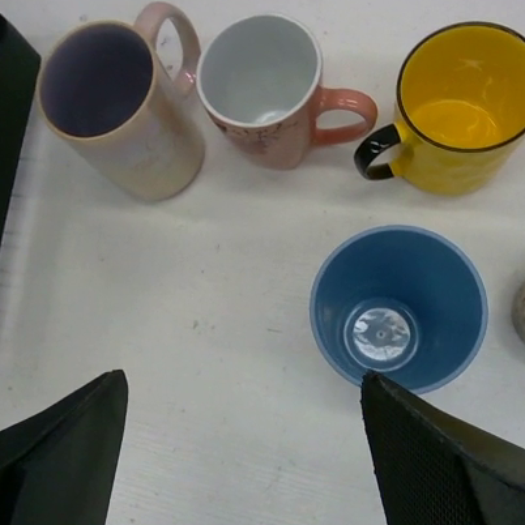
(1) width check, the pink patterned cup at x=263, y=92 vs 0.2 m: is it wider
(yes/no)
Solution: No.
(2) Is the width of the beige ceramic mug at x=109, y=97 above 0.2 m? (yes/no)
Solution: No.
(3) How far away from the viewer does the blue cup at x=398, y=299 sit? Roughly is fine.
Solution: 0.37 m.
